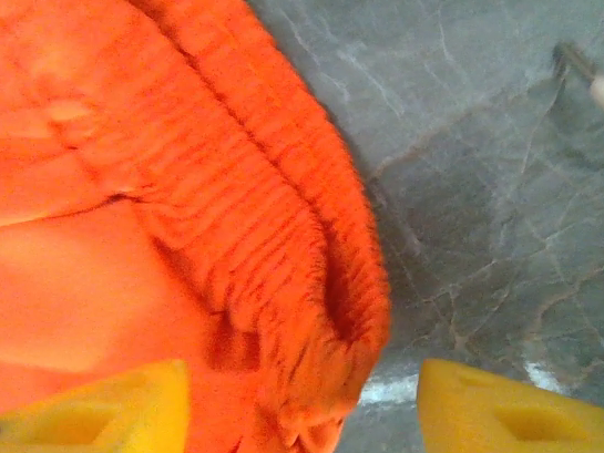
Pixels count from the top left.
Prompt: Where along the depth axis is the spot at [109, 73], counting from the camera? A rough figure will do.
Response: ~12 centimeters.

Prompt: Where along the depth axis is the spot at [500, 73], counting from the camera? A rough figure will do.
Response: ~11 centimeters.

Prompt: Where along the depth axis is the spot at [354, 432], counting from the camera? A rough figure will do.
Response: ~13 centimeters.

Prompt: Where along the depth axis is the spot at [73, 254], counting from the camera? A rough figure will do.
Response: ~12 centimeters.

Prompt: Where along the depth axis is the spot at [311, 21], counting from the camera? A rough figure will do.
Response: ~12 centimeters.

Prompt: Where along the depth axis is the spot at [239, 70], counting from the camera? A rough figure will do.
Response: ~12 centimeters.

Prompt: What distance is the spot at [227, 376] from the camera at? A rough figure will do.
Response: ~12 centimeters.

